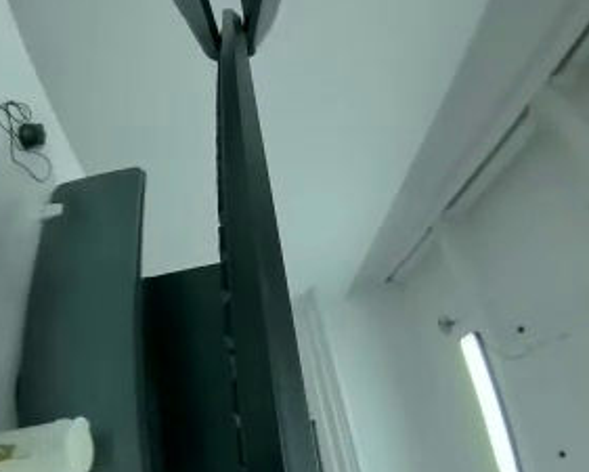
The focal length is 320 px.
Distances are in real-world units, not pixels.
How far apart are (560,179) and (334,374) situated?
270.2 centimetres

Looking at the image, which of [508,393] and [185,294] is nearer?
[185,294]

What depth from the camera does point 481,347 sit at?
209.7 centimetres

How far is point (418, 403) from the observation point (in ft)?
9.916

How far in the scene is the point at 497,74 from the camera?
1820 mm

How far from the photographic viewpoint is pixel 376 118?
1.965 m

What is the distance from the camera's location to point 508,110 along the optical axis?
2084mm

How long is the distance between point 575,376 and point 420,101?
7.410 feet

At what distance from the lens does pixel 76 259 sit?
60.8cm

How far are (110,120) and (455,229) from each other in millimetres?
3036

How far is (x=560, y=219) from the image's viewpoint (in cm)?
205.8

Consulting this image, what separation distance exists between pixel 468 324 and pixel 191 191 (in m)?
2.738

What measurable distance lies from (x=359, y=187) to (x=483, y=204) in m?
1.344

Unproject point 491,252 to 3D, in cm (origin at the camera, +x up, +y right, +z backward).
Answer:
(-7.8, 181.9, -268.8)

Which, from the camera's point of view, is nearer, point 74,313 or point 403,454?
point 74,313

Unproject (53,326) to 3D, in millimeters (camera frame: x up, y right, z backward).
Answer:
(-149, -473, -516)

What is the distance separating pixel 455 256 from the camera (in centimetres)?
289.8

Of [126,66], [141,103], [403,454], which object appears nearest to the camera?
[126,66]

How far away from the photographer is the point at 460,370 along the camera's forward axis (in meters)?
2.866

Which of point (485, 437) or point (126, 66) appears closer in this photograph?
point (126, 66)

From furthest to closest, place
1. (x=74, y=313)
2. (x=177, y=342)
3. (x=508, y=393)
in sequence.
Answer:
1. (x=508, y=393)
2. (x=177, y=342)
3. (x=74, y=313)

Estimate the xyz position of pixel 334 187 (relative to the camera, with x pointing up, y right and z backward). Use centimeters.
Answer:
(35.7, 28.8, -236.6)

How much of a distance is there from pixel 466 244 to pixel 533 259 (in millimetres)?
774
